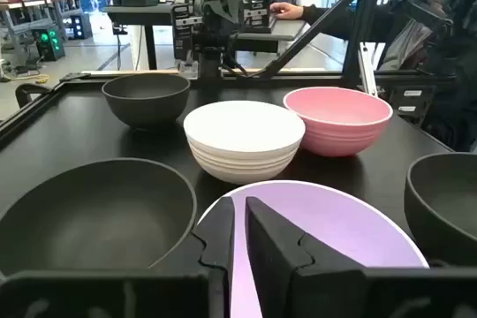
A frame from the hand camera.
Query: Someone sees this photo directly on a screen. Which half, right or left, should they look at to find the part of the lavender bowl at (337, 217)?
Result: right
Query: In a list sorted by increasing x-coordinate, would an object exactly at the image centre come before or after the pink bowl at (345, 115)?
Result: before
